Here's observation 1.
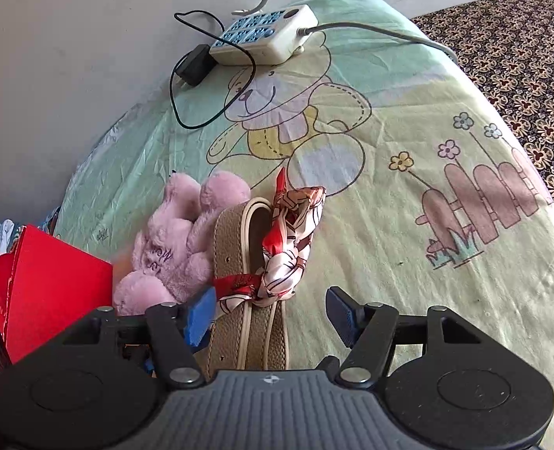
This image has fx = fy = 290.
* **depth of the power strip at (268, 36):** 29.0 centimetres
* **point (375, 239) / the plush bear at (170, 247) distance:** 14.7 centimetres
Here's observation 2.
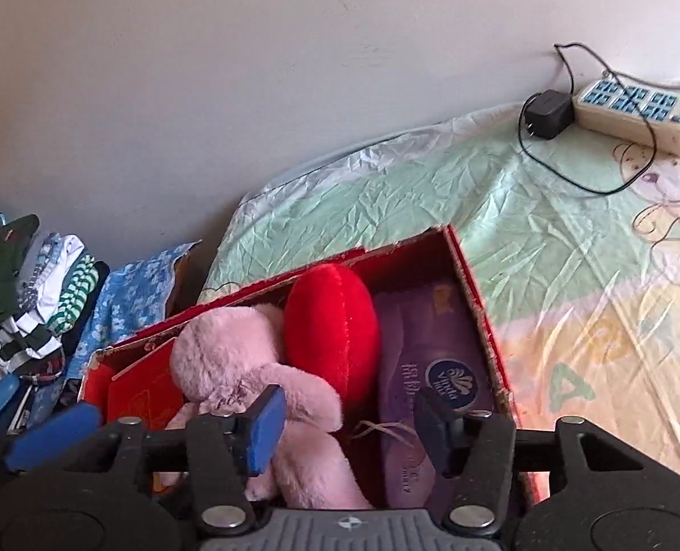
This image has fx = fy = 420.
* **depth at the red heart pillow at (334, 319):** 20.3 centimetres
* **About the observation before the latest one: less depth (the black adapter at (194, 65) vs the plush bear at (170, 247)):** the plush bear
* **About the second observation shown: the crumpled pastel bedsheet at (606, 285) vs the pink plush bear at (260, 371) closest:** the pink plush bear
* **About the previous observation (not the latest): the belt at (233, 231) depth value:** 18.4 centimetres
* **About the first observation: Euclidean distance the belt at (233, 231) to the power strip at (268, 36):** 24.9 centimetres
